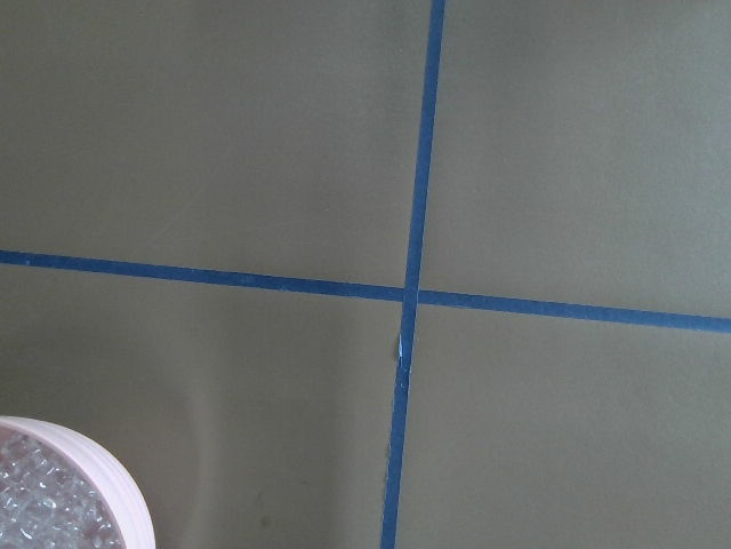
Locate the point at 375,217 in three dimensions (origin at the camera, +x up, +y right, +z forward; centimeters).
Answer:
(4.1, 0.6, 39.0)

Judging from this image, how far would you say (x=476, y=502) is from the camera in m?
0.370

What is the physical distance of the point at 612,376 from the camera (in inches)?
14.70

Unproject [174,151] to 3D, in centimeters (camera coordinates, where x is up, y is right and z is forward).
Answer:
(9.2, -14.6, 40.1)

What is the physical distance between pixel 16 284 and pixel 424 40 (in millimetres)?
359

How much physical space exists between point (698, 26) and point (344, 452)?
1.337 feet

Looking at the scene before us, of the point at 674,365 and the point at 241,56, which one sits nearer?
the point at 674,365

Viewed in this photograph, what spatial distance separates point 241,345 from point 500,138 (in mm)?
244

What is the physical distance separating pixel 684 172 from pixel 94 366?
17.93 inches

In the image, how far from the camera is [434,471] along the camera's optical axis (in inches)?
14.70

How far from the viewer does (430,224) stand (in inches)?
15.27

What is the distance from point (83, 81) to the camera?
1.343 ft

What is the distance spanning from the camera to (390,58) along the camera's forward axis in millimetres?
399

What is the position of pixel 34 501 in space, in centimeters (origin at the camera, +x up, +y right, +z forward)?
(-14.7, -21.3, 33.7)

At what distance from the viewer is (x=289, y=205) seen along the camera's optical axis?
1.293ft

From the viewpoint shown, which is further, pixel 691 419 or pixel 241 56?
pixel 241 56

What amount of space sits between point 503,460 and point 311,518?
142 mm

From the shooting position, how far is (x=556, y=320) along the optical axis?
0.378 metres

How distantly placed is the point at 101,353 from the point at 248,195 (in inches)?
6.32

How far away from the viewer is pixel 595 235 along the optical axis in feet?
1.253
